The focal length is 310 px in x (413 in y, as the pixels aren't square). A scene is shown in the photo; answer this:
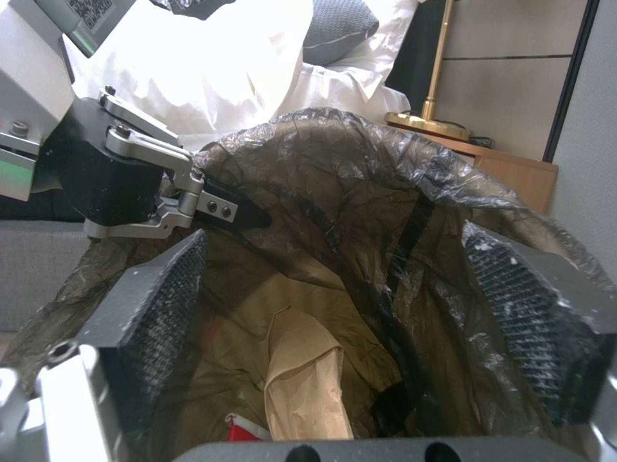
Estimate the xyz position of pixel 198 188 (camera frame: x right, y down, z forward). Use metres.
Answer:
(-0.065, -0.019, 0.185)

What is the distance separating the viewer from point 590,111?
0.634 meters

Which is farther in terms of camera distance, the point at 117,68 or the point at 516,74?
the point at 516,74

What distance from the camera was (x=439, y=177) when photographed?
0.552 ft

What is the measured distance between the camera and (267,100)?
0.665m

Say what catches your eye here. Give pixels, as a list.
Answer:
- dark bag (360, 193)

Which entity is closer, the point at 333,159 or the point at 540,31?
the point at 333,159

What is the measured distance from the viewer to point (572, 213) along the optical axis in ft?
2.209

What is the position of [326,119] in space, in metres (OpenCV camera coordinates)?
(0.011, -0.053, 0.195)

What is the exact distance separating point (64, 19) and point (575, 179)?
2.845ft

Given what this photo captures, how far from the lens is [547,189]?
2.291ft

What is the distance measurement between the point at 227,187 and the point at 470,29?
941 millimetres

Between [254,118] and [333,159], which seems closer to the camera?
[333,159]

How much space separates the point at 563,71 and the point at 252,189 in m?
0.811

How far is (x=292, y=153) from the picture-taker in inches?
7.80

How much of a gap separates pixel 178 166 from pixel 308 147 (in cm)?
7.7

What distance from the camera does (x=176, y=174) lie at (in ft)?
0.568

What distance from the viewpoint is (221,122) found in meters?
0.655
